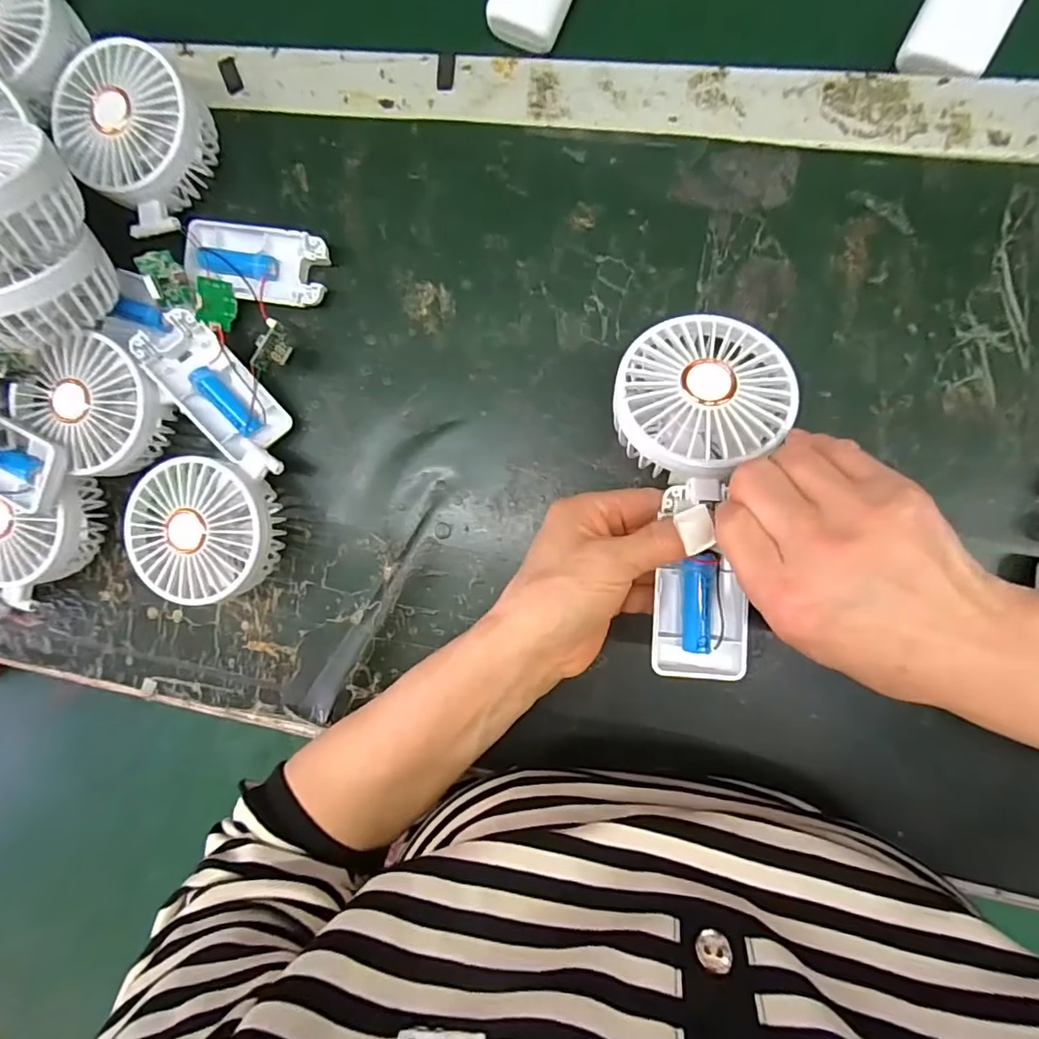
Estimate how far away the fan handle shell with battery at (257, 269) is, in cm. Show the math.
Edges: (184, 245), (329, 266)
Real span ≈ 9.3 cm
Span in the image = √((329 − 184)² + (266 − 245)²) = 147 px
Focal length ≈ 540 px
Distance from the camera = focal length × real span ÷ span in the image = 540 × 9.3 ÷ 147 = 34.2 cm
